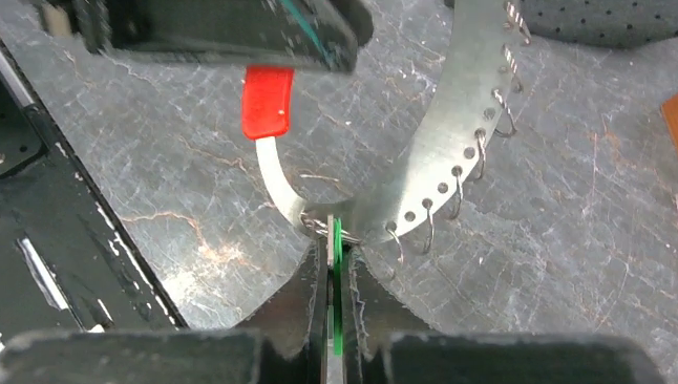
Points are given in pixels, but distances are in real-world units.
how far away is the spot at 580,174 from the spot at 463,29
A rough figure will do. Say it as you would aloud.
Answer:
Three hundred eight millimetres
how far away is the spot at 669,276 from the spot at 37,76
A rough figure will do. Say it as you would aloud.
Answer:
Five hundred ninety-six millimetres
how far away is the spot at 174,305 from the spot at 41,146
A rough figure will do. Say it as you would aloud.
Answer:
One hundred eighty-four millimetres
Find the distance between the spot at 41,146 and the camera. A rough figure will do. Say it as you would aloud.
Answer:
Three hundred ninety-two millimetres
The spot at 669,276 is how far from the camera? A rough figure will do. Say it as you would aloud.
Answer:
Three hundred eighty-six millimetres
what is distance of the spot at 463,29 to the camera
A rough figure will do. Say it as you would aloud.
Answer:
One hundred sixty-three millimetres
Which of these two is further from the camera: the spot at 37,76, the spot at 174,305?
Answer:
The spot at 37,76
